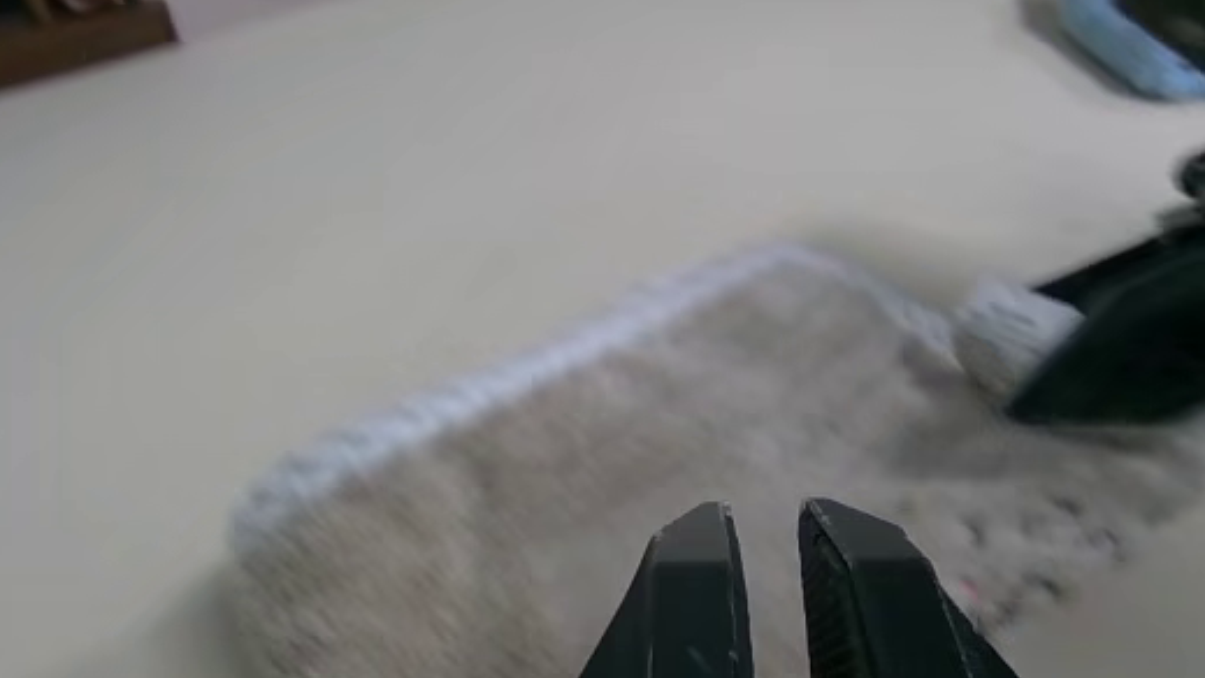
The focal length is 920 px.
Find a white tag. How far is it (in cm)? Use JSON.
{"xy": [1008, 328], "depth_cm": 21.0}
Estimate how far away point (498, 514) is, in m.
0.189
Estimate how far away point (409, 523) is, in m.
0.182
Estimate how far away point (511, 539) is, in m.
0.184
